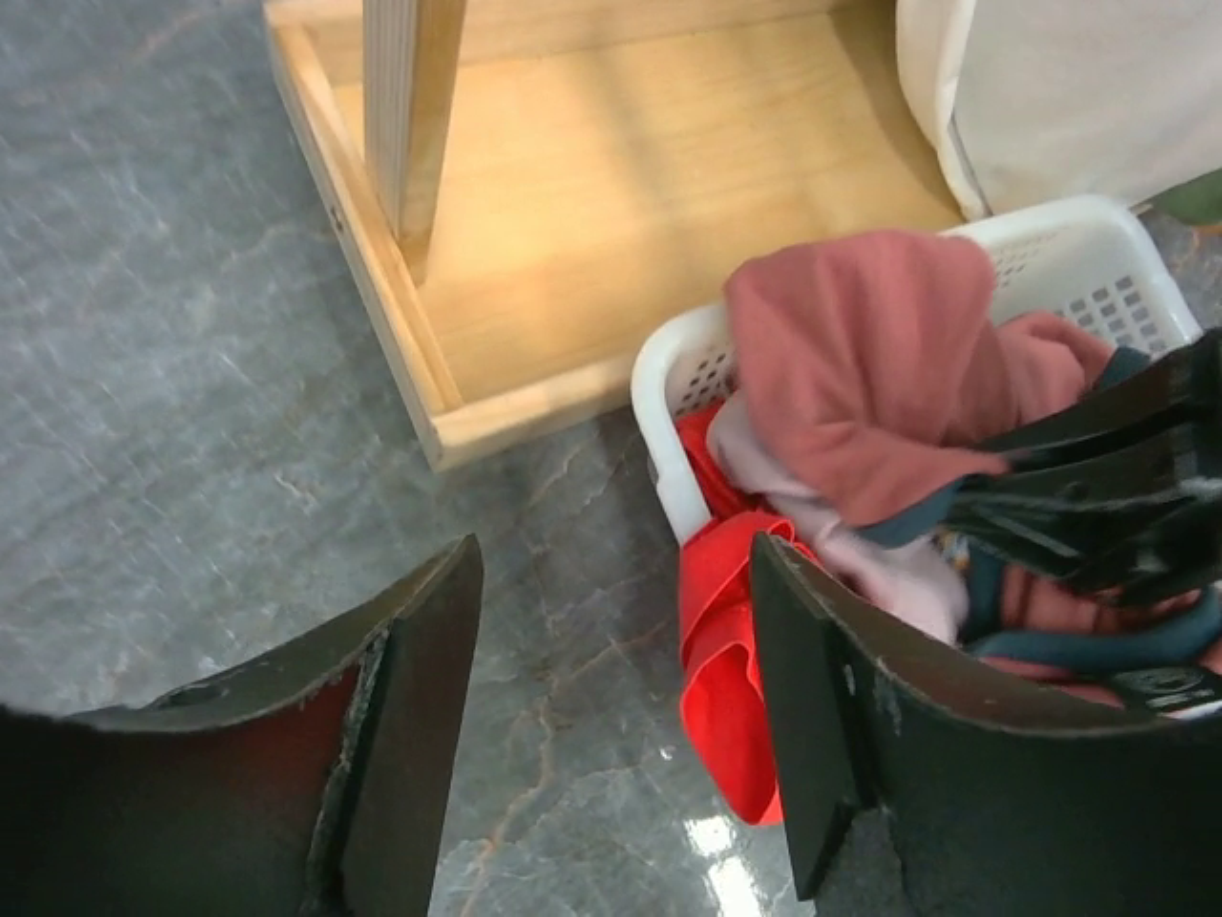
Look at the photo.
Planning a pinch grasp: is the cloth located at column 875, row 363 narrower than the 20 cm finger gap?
Yes.

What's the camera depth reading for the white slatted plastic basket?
44.4 cm.

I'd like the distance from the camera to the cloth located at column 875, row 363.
30.8 cm.

